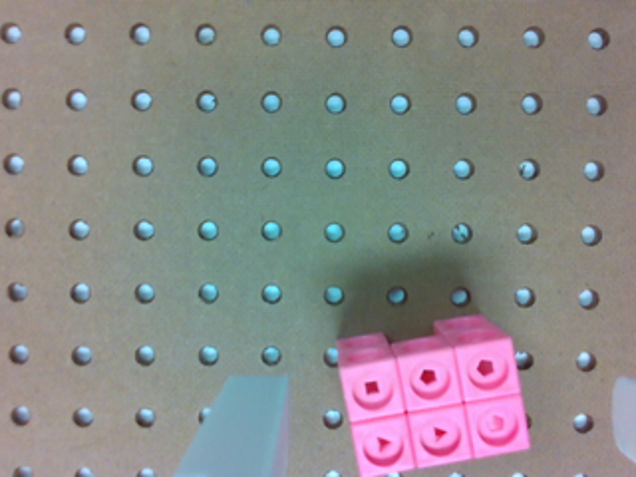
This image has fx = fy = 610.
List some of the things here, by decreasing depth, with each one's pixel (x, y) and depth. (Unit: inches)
pink plastic cube block: [495, 426]; 8.4 in
pink plastic cube block: [380, 446]; 8.3 in
pink plastic cube block: [438, 436]; 8.3 in
pink plastic cube block: [428, 374]; 8.2 in
pink plastic cube block: [485, 354]; 8.1 in
pink plastic cube block: [368, 368]; 8.1 in

